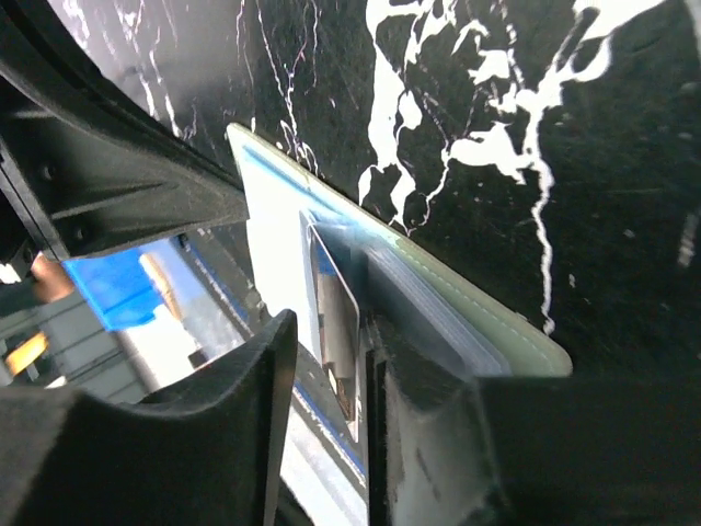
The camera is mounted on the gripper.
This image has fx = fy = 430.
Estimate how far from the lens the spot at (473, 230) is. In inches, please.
Roughly 4.2 inches from the viewpoint.
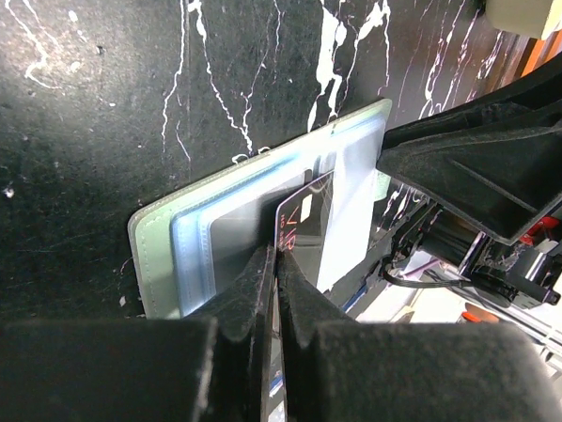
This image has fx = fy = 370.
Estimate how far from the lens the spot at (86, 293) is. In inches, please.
Roughly 4.1 inches from the viewpoint.
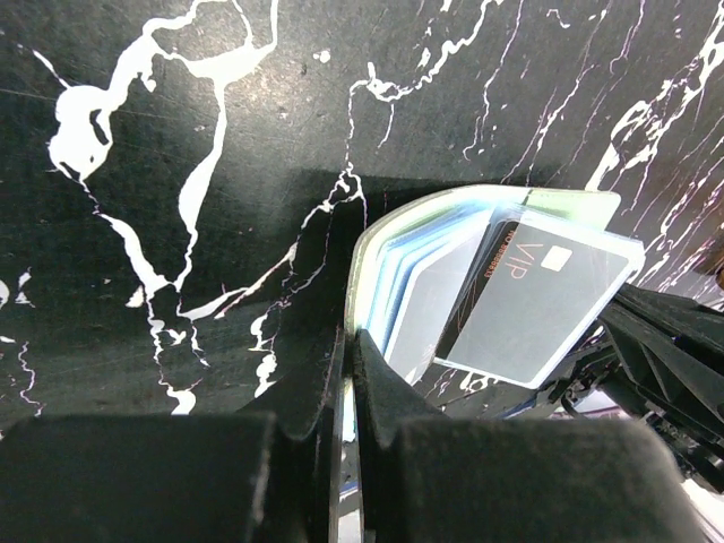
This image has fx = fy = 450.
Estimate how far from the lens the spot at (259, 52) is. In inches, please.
Roughly 3.9 inches from the viewpoint.
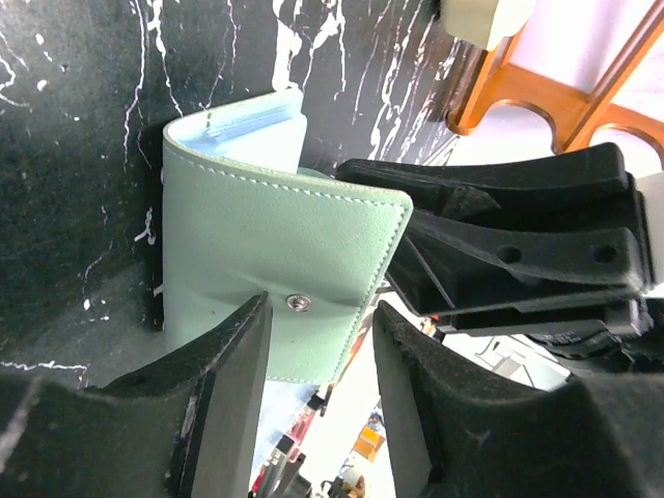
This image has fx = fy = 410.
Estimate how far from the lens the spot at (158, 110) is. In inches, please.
Roughly 4.7 inches from the viewpoint.
